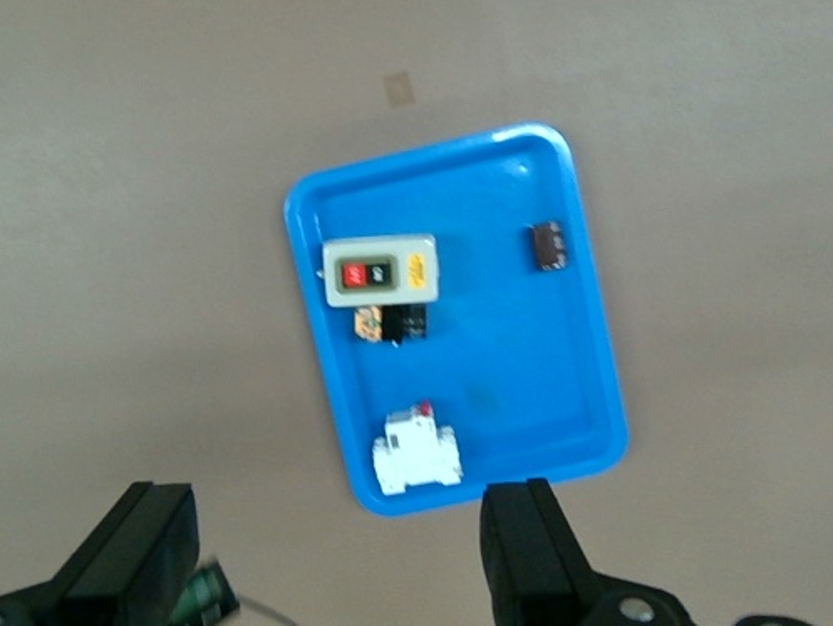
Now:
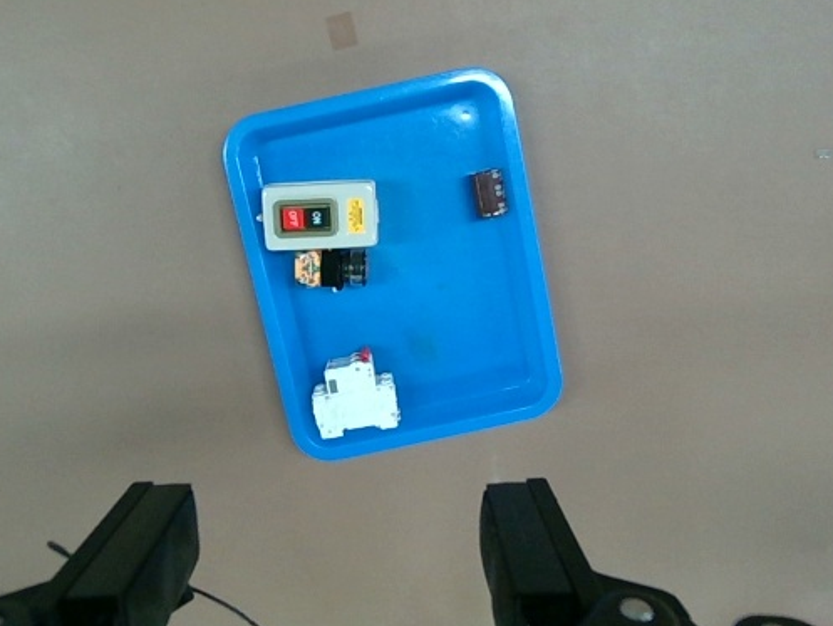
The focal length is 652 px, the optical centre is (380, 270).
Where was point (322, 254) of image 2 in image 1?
[383, 309]
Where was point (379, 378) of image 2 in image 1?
[440, 432]
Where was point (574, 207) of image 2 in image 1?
[634, 256]
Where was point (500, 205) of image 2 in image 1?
[559, 257]
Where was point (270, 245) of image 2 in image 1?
[331, 301]
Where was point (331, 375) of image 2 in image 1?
[391, 429]
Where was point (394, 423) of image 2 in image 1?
[457, 479]
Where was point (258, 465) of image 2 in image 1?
[319, 520]
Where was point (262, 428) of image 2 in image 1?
[322, 482]
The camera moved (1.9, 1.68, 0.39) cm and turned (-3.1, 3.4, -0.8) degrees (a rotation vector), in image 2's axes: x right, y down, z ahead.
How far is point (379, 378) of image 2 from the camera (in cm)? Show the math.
Same point in image 1: (440, 432)
Lens distortion: small
Corrected for the turn = (440, 432) rotated by (3.1, -3.4, 0.8) degrees = (399, 395)
Disparity in x = 399 - 379 = 20 px
Pixels from centre = 399 - 380 = 19 px
Depth = (focal length · move right - pixels from centre · move ahead) / disparity = (652 · 1.9 - 19 · 0.39) / 20 = (1238.8 - 7.41) / 20 = 1231.39 / 20 = 61.6 cm
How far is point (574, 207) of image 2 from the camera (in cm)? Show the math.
Same point in image 1: (634, 256)
Lens distortion: small
Corrected for the turn = (634, 256) rotated by (3.1, -3.4, 0.8) degrees = (591, 225)
Disparity in y = 225 - 207 = 18 px
Pixels from centre = 225 - 270 = -45 px
Depth = (focal length · move down - pixels from centre · move ahead) / disparity = (652 · 1.68 - (-45) · 0.39) / 18 = (1095.36 - (-17.55)) / 18 = 1112.91 / 18 = 61.8 cm
